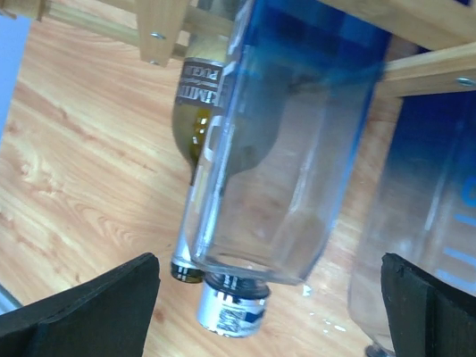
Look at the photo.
Q: How far off are the gripper fingertips from the silver cap located at [231, 308]?
[1] 3.8 inches
[2] 1.8 inches
A: [2] 1.8 inches
